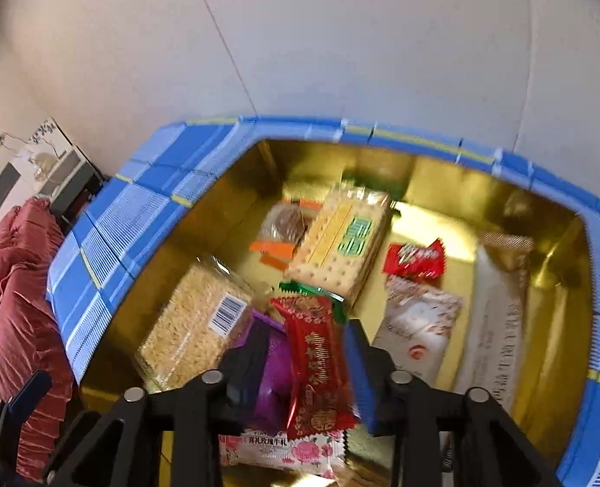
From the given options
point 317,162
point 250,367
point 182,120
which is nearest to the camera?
point 250,367

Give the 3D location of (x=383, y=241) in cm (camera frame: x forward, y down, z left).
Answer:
(18.9, -0.1, -6.1)

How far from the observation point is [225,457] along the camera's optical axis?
0.118 metres

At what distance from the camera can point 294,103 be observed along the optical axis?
0.351m

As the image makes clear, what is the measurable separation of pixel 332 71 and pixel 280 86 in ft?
0.298

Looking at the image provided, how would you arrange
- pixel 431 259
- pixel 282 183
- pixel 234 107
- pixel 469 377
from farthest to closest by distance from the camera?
pixel 234 107, pixel 282 183, pixel 431 259, pixel 469 377

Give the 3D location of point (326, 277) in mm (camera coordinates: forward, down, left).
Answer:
(164, 21, -16)

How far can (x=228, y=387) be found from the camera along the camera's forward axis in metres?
0.071

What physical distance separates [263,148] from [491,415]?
24.4cm

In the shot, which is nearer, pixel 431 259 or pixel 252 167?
pixel 431 259

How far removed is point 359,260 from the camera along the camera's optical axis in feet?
0.537

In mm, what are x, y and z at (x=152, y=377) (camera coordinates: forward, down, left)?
(154, 96, 109)

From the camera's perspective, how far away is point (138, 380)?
174 mm

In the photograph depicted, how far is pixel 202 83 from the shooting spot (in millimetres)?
397

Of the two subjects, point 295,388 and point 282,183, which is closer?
point 295,388

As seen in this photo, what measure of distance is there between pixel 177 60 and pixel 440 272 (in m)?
0.526

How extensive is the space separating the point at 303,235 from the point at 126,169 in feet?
1.609

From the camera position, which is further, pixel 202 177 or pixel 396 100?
pixel 202 177

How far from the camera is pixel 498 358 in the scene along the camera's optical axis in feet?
0.332

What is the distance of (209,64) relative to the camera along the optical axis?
13.82 inches

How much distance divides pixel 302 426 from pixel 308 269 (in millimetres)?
96

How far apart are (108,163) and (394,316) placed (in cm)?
177.9

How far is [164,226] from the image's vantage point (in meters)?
0.285
